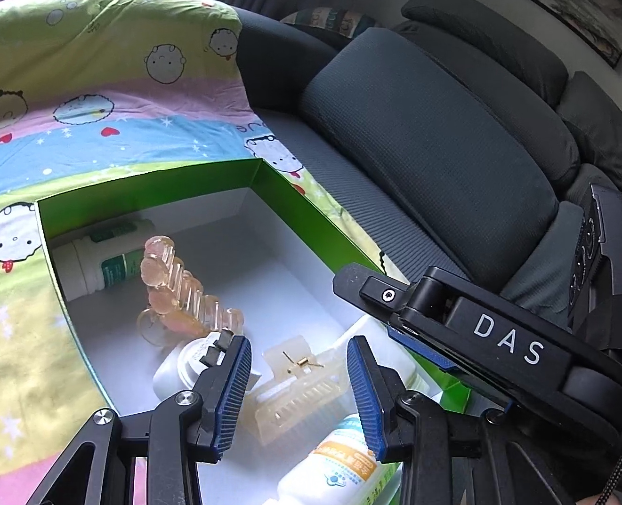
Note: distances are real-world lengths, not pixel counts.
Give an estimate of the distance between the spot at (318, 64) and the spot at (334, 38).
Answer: About 20.4 cm.
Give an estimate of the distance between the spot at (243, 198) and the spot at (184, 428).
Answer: About 24.6 cm.
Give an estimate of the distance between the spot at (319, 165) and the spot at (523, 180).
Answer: About 47.0 cm.
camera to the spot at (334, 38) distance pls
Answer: About 75.0 cm.
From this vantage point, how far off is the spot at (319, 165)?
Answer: About 52.7 cm.
